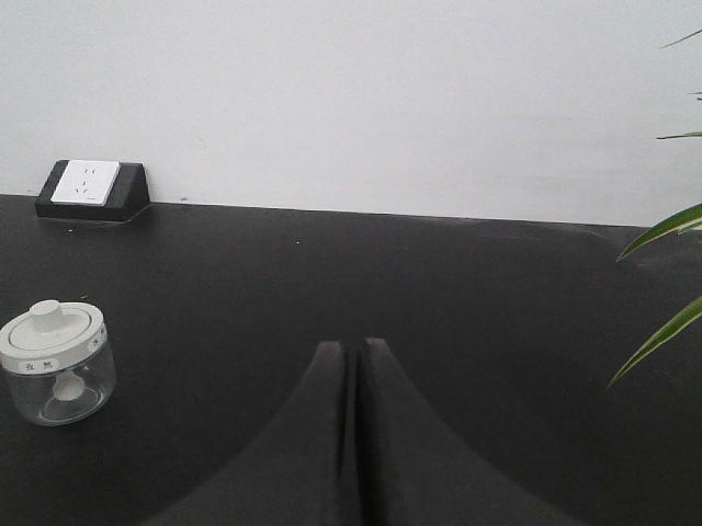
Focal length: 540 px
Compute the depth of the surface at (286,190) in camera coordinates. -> Looks like 35.0 inches.
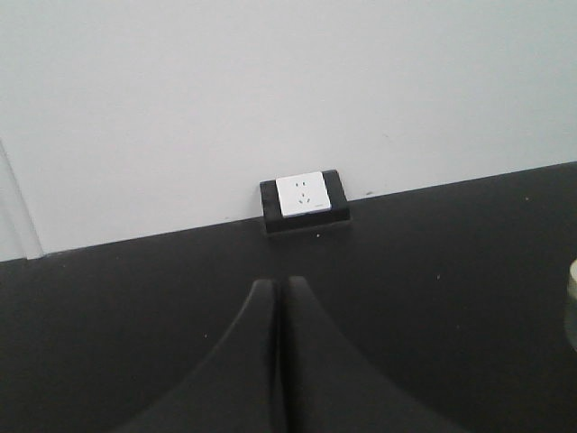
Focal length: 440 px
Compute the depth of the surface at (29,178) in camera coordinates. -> Looks like 30.8 inches.
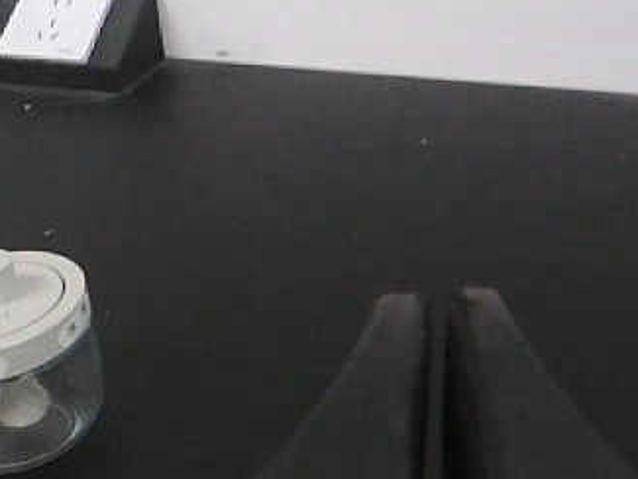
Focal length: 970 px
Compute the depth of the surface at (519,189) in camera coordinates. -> Looks like 27.4 inches.
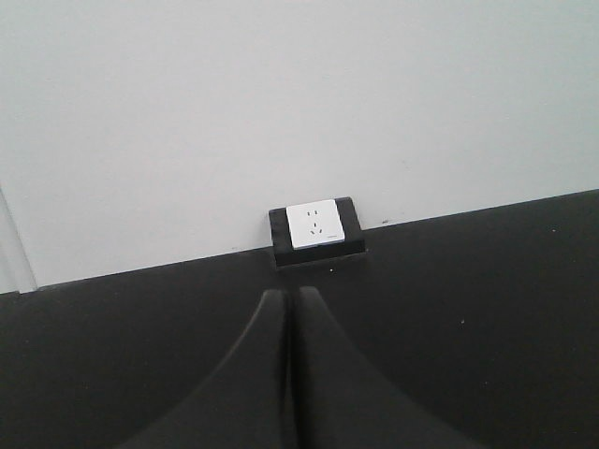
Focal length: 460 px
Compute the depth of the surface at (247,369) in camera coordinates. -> Looks like 3.1 inches.
